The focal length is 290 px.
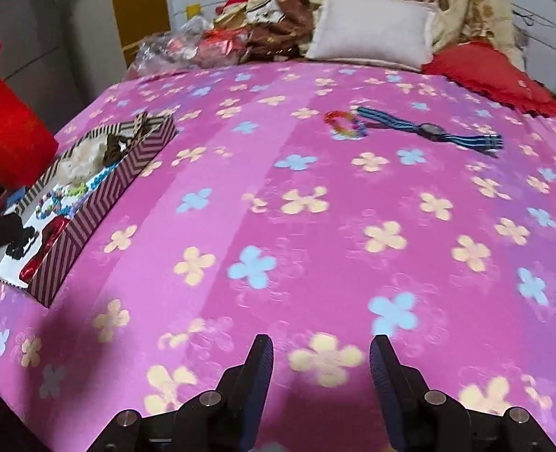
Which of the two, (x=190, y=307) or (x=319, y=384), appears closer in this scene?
(x=319, y=384)

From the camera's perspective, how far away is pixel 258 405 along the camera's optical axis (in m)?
0.081

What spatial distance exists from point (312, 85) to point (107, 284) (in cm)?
50.5

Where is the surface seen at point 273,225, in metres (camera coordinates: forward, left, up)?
(0.264, 0.004, 0.001)

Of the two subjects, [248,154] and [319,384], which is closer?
[319,384]

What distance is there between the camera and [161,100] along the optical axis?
24.16 inches

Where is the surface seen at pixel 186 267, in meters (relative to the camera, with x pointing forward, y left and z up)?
(0.241, 0.081, -0.034)

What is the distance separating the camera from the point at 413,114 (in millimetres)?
425

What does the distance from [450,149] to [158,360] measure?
1.370 ft

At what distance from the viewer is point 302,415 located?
0.484 feet

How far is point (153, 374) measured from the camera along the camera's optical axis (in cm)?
17.6

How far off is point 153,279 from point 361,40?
0.926m

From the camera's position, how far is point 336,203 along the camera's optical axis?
277 mm

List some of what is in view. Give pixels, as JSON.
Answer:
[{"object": "beaded bracelet", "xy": [345, 124]}]

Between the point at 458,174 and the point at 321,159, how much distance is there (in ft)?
0.556

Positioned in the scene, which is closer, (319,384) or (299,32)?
(319,384)

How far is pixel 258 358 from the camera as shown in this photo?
3.86 inches

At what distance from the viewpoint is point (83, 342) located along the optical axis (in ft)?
0.653
